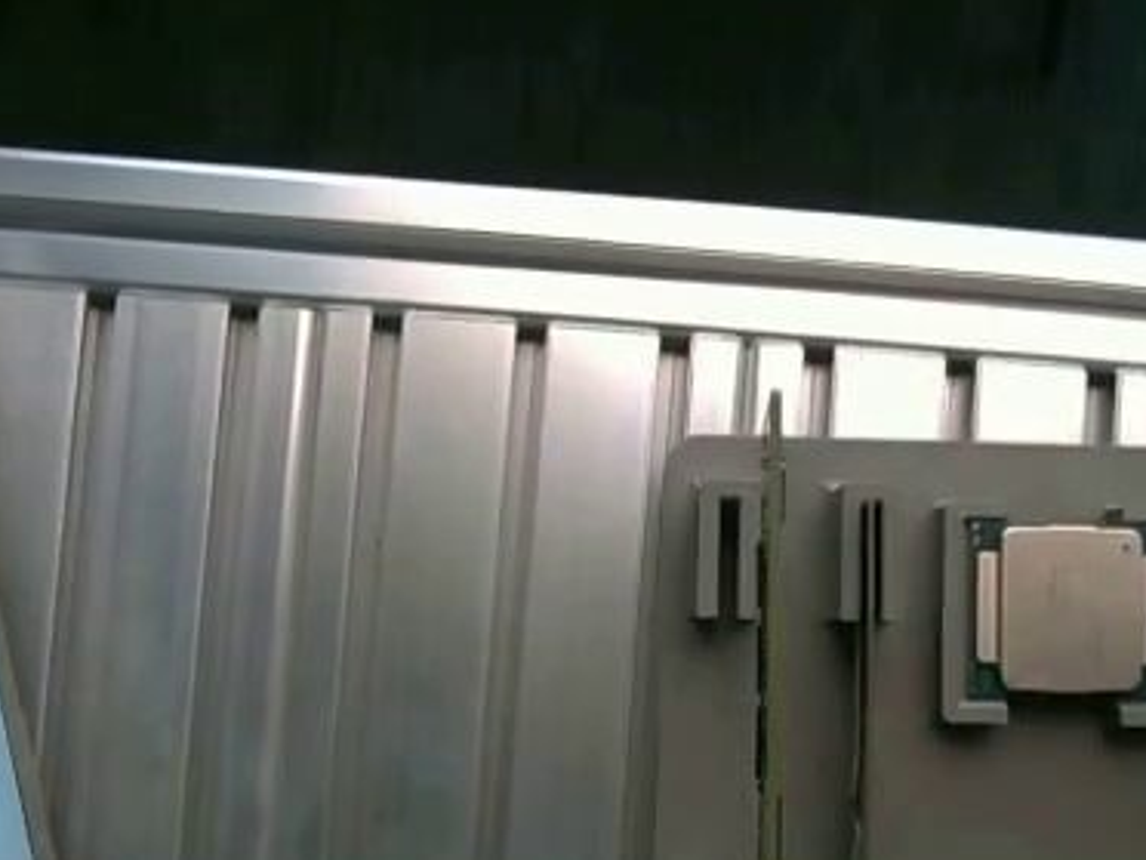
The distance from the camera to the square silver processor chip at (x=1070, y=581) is 31.4 centimetres.
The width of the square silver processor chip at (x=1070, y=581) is 3.8 centimetres.
